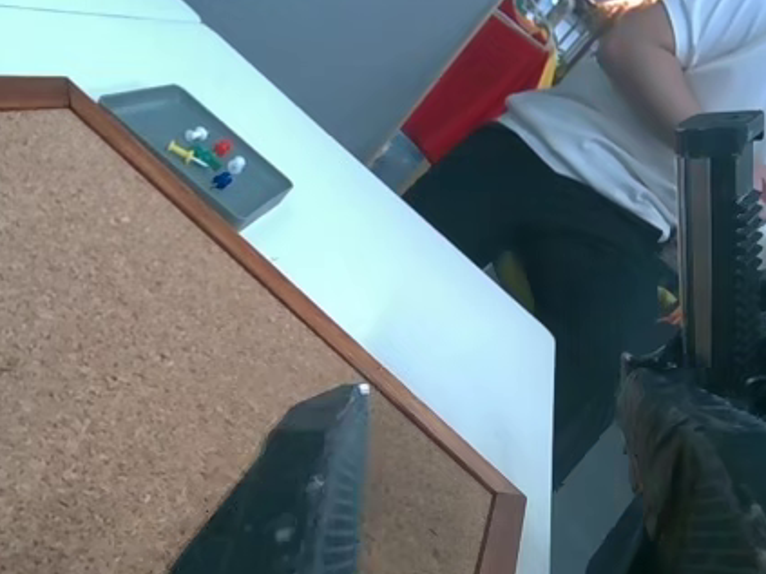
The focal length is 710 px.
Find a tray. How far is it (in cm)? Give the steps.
Position in the image: (160, 113)
Endpoints: (138, 90), (268, 209)
Apparent span = √((268 − 138)² + (209 − 90)²) = 176 px
Real span ≈ 9.5 cm
Distance from the camera = focal length × real span / apparent span = 710 × 9.5 / 176 = 38.3 cm
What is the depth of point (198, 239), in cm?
31.9
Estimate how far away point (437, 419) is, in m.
0.35
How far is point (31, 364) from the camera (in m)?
0.20
